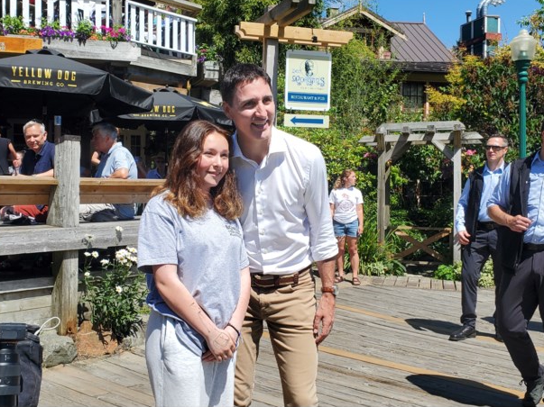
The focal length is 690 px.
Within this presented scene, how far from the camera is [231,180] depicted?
297 cm

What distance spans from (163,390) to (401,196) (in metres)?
16.2

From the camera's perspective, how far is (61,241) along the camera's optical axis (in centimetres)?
586

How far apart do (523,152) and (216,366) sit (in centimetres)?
851

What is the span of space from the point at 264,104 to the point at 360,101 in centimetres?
1877

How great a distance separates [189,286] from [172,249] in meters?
0.17

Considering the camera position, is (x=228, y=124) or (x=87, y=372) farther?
(x=228, y=124)

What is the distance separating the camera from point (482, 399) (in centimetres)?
538

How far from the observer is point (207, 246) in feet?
9.05

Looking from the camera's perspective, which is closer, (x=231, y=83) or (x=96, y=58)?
(x=231, y=83)

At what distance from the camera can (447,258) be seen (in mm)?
13031

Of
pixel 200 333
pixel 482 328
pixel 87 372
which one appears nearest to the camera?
pixel 200 333

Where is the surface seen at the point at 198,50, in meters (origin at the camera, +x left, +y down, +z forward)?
(2.08, -4.29, 19.21)

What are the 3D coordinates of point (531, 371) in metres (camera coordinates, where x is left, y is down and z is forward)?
(-1.88, 1.22, 5.09)

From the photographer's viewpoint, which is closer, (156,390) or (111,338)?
(156,390)

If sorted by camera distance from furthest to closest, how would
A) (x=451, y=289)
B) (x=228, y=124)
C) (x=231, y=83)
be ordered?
(x=228, y=124)
(x=451, y=289)
(x=231, y=83)

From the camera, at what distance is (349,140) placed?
49.7 feet

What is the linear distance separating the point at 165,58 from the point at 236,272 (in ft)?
47.8

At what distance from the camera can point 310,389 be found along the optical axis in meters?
3.23

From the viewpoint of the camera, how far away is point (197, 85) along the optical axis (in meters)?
20.5

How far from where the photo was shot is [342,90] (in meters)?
21.8

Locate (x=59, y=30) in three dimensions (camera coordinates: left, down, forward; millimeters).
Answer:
(4524, -3708, 14446)

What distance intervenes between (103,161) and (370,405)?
4.03 metres
